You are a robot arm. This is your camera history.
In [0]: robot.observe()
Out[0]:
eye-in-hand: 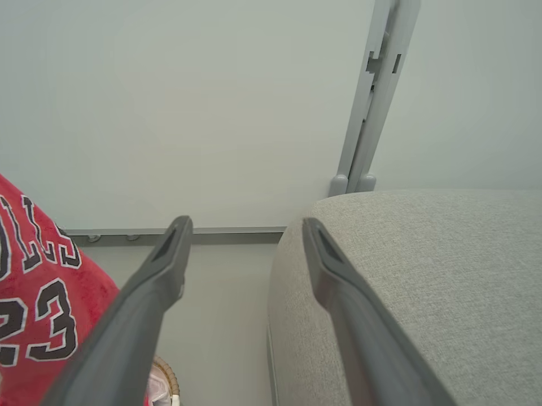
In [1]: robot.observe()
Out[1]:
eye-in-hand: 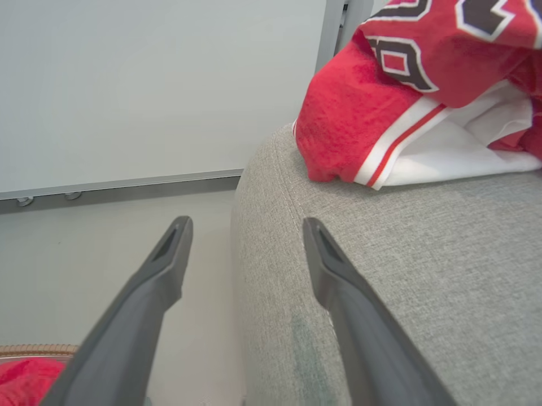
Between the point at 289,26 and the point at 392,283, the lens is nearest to the point at 392,283.
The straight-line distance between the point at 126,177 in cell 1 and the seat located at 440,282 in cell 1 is 0.590 m.
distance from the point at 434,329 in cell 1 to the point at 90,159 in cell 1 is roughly 0.602 m
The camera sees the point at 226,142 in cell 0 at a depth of 0.608 m.
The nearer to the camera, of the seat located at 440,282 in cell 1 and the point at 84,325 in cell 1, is the seat located at 440,282 in cell 1.
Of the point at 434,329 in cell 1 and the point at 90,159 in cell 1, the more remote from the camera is the point at 90,159 in cell 1.
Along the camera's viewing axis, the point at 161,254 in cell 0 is 0.086 m out.
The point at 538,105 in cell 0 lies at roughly 0.659 m from the camera.
